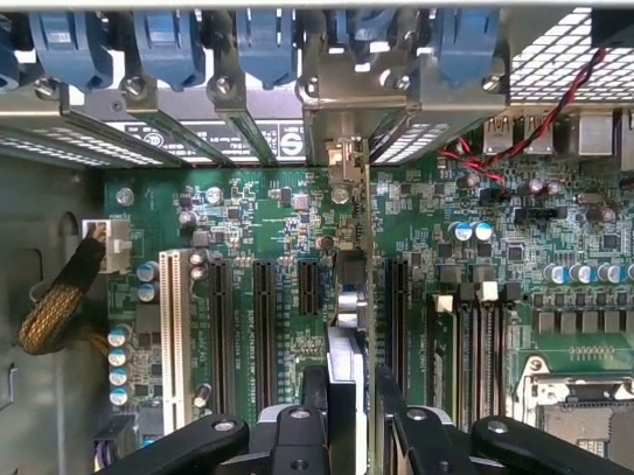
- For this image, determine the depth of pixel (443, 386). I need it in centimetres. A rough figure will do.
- Roughly 22 centimetres.
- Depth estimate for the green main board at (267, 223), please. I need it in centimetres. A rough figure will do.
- About 22 centimetres.
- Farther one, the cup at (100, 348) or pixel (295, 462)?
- I don't see the cup anywhere in the frame.
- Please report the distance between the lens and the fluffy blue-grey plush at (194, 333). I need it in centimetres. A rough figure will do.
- I'd need a view that shows the fluffy blue-grey plush, and this one doesn't.
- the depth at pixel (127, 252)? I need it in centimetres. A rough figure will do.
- Estimated at 21 centimetres.
